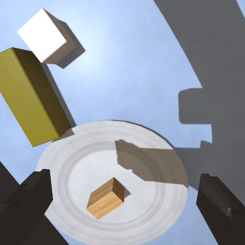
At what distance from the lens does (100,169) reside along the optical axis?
0.910 ft

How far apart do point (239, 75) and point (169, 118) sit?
11.4cm

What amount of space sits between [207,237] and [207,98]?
0.284 meters

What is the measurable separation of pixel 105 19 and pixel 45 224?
1454mm

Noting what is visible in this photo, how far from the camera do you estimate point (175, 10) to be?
20.7 cm

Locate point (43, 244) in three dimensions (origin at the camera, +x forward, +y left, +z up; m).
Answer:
(1.279, 0.622, -0.964)

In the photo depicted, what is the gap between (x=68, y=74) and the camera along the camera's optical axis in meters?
0.236

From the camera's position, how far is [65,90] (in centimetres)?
24.3

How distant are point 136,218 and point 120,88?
243mm

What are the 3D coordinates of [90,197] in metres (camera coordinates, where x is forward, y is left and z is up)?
(0.280, 0.055, -0.131)

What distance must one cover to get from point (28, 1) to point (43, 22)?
6.4 centimetres

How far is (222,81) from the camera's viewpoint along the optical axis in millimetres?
231

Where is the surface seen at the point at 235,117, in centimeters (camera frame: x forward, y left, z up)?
(24.6, -17.4, 0.8)

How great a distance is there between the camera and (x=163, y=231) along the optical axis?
0.300m

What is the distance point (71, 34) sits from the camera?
0.220 metres

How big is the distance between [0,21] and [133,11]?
0.179 metres

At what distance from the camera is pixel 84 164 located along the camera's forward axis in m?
0.276

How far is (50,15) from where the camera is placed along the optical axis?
0.189 meters
